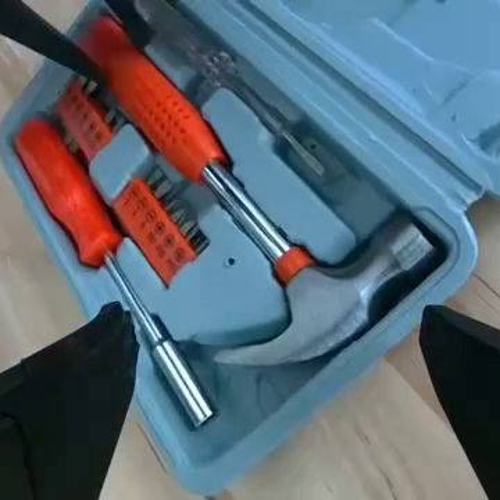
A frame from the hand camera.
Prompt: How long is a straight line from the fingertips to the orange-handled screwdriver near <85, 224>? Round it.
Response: 5 in.

